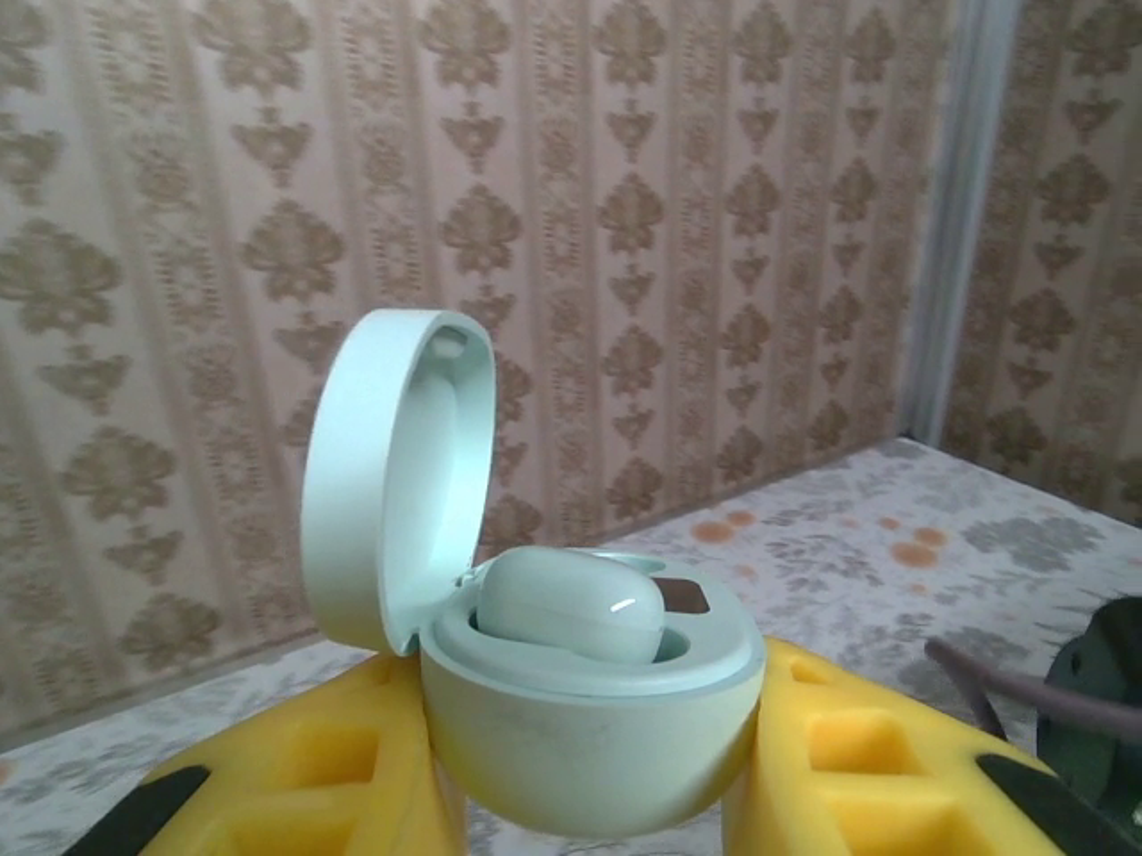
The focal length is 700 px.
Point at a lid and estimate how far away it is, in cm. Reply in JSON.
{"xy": [411, 489], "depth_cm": 9.8}
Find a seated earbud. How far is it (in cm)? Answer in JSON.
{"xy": [577, 601], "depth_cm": 7.1}
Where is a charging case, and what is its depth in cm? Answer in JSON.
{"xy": [577, 748], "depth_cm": 6.3}
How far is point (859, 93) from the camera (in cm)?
69.3
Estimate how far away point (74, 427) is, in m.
0.457
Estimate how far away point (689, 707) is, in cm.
6.3
